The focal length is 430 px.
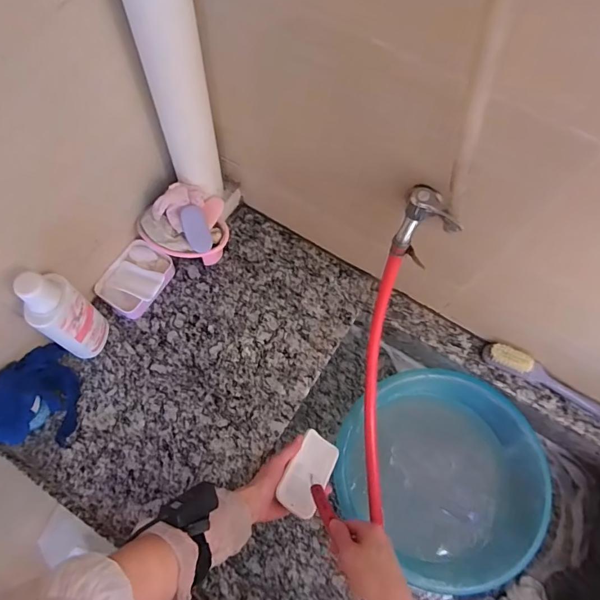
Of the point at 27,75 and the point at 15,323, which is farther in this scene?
the point at 15,323

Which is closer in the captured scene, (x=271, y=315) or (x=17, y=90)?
(x=17, y=90)

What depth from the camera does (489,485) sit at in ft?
2.542

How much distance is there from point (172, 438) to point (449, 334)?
504 mm

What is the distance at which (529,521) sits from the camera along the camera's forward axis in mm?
711

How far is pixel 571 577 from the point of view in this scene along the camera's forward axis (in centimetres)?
77.4

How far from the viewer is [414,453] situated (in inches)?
30.93

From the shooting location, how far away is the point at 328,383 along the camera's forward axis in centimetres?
88.3

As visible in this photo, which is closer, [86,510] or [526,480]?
[86,510]

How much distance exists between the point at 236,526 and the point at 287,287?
0.405m

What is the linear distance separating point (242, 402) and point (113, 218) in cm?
36.1

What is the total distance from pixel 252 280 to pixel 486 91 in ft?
1.635

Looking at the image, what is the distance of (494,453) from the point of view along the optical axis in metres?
0.794

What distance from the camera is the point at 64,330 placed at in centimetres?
57.9

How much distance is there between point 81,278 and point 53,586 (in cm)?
45.7

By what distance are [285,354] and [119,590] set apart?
431 mm

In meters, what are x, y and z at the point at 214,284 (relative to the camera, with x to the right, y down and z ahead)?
(-0.157, -0.027, 0.766)

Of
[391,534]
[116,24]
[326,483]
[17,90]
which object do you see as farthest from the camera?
[391,534]

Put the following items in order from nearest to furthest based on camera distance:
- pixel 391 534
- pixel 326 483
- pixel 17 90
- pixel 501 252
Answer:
pixel 17 90 < pixel 501 252 < pixel 326 483 < pixel 391 534

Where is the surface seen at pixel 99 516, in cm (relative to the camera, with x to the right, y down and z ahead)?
(-30.3, 32.8, 59.8)

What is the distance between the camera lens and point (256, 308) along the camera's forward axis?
0.754 meters

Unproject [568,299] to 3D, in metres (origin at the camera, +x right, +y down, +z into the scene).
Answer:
(0.399, 0.003, 0.671)

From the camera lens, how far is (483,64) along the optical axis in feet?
1.085
